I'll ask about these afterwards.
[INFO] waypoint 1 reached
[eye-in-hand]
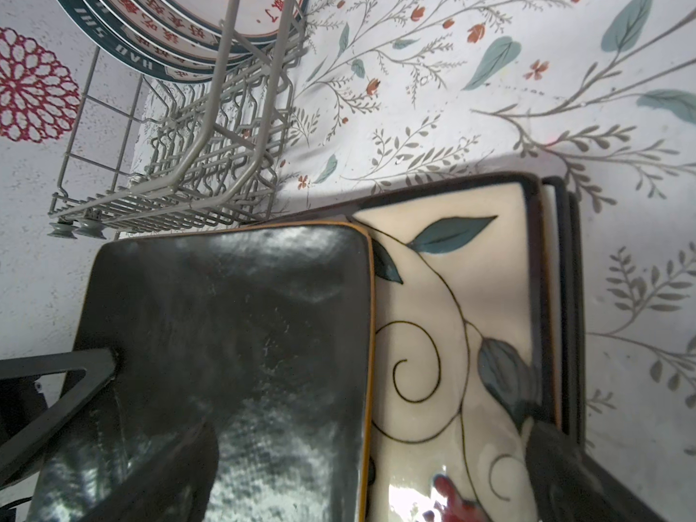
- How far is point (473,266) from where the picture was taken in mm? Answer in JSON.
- {"answer_mm": 123}
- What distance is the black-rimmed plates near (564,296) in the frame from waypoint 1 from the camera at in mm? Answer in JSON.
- {"answer_mm": 105}
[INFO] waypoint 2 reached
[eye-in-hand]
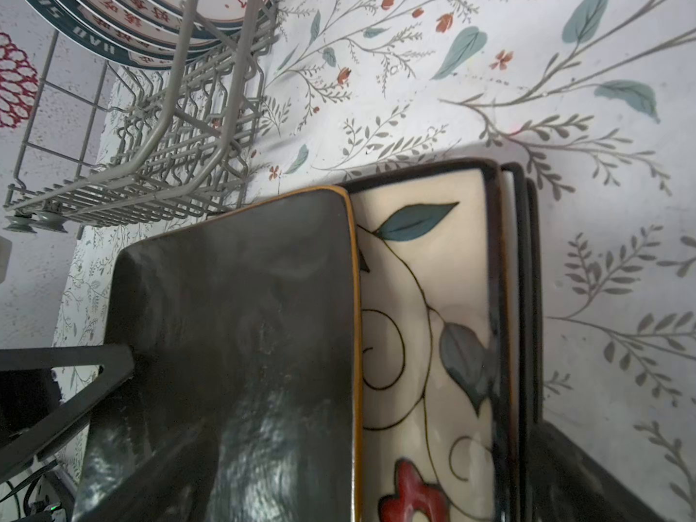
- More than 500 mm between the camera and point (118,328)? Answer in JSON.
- {"answer": false}
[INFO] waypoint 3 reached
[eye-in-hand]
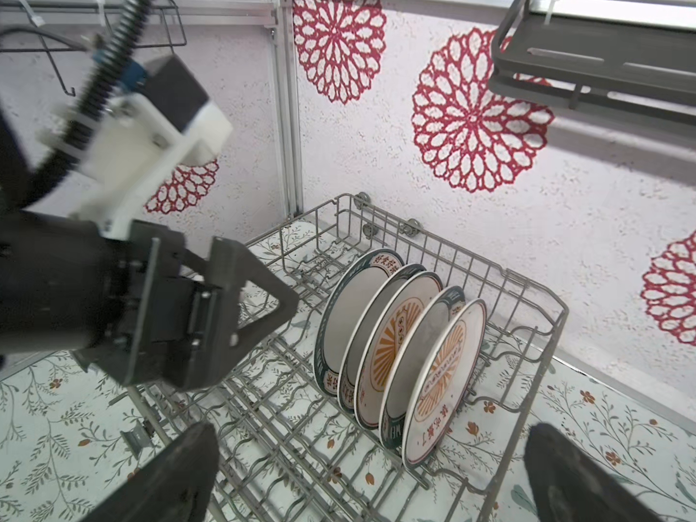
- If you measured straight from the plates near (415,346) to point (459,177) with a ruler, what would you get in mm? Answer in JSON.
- {"answer_mm": 317}
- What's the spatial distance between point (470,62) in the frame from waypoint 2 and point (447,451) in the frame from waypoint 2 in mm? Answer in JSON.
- {"answer_mm": 178}
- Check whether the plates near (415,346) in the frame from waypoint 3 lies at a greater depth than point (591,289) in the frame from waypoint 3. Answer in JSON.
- {"answer": false}
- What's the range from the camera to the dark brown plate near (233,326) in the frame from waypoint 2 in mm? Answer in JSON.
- {"answer_mm": 174}
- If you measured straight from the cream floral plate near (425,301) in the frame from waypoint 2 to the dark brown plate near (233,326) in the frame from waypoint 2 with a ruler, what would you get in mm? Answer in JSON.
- {"answer_mm": 102}
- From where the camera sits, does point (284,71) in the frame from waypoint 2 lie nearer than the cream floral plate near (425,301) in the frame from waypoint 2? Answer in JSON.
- {"answer": false}
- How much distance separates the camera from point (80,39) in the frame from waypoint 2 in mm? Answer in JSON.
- {"answer_mm": 313}
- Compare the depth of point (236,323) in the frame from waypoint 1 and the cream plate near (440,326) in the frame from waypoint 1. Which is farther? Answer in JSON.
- {"answer": "point (236,323) in the frame from waypoint 1"}
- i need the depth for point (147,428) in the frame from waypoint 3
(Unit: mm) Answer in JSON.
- {"answer_mm": 318}
